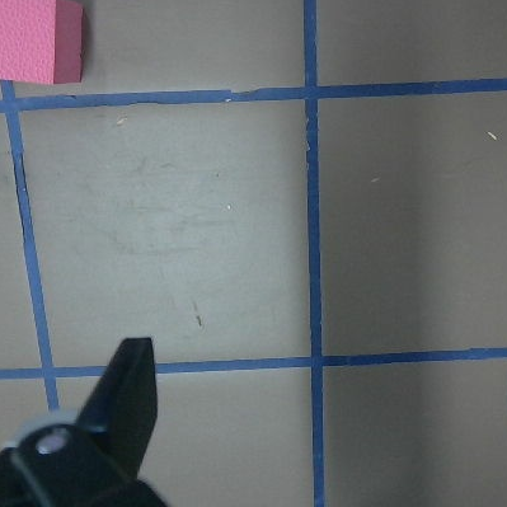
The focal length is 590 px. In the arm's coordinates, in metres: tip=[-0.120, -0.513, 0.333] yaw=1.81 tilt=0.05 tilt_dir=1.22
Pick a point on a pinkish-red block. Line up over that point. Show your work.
Pinkish-red block: pixel (23, 36)
Where the gripper would land: (297, 152)
Error right in the picture ≈ -0.187 m
Error up in the picture ≈ 0.095 m
Picture right, in the arm's axes = (cos(yaw), sin(yaw)) = (cos(1.81), sin(1.81)) = (-0.237, 0.972)
Picture up, in the arm's axes = (-sin(yaw), cos(yaw)) = (-0.972, -0.237)
Move = error right · picture right + error up · picture up = -0.187 · (-0.237, 0.972) + 0.095 · (-0.972, -0.237) = (-0.048, -0.204) m
Target = tip + move = (-0.120, -0.513) + (-0.048, -0.204) = (-0.168, -0.717) m
Length of the move = √((-0.048)² + (-0.204)²) = 0.210 m
Lined up to begin with (within 0.02 m)? 0.210 ≥ 0.02, so no
